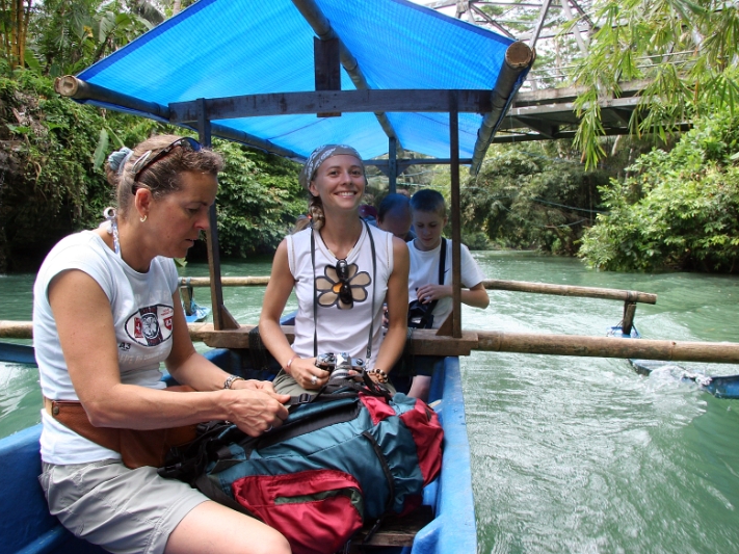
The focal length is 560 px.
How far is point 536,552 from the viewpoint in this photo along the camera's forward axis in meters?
2.71

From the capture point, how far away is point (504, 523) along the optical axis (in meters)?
2.93

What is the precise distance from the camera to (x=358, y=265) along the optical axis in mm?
2246

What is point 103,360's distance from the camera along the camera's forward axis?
4.25 ft

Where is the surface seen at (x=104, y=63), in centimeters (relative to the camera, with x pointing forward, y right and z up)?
(239, -114, 91)

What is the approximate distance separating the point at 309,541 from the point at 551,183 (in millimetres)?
22334

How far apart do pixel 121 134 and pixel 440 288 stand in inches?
512

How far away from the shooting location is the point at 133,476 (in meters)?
1.37

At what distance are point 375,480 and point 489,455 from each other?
8.03 ft

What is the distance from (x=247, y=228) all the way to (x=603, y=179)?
14.1 metres

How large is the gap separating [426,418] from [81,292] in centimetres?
100

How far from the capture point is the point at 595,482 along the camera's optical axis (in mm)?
3350

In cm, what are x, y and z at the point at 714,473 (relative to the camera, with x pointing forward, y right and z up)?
(350, 216, -123)

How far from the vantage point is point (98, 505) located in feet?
4.38

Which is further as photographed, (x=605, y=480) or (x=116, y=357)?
(x=605, y=480)

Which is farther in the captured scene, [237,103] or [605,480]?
[605,480]

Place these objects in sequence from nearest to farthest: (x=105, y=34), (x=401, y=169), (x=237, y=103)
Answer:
(x=237, y=103), (x=401, y=169), (x=105, y=34)

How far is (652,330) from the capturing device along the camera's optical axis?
7.46m

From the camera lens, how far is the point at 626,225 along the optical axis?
14.1 metres

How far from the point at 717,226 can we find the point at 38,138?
47.5ft

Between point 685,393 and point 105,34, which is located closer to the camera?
point 685,393

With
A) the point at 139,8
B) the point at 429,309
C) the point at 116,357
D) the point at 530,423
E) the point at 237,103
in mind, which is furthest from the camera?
the point at 139,8

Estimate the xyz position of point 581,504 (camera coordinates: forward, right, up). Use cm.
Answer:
(311, 118, -127)
